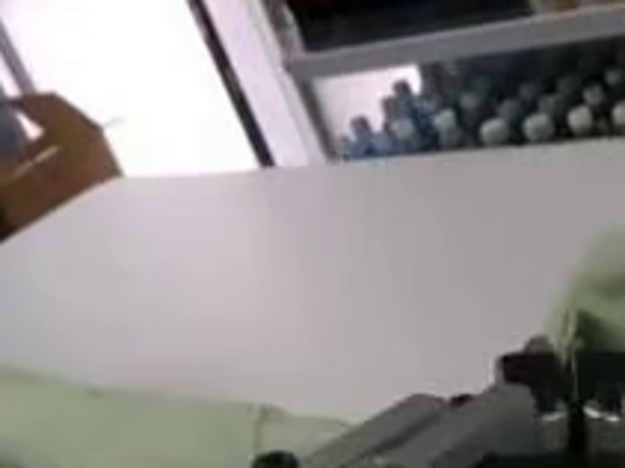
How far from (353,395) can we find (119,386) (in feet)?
0.599

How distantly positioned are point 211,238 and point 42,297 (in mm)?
138

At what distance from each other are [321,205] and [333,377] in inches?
9.13

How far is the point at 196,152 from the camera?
9.857 feet

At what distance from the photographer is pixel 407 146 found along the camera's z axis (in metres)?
1.502

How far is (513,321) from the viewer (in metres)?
0.491

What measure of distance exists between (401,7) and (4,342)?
798mm

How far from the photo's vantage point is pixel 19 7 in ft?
10.413

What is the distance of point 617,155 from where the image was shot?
0.598 meters

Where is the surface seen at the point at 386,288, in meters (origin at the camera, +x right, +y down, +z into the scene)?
(0.044, 0.032, 0.580)

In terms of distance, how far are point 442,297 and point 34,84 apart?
2.981 meters

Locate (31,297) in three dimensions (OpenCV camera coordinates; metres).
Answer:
(-0.207, 0.046, 0.823)

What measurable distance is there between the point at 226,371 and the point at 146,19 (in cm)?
237.2

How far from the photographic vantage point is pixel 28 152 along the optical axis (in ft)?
10.577

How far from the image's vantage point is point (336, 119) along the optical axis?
2.498 m

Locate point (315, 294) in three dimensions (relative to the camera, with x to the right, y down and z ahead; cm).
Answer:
(0.4, 3.6, 61.8)

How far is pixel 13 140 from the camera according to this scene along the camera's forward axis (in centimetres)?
345.5

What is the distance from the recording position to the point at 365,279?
0.603 metres
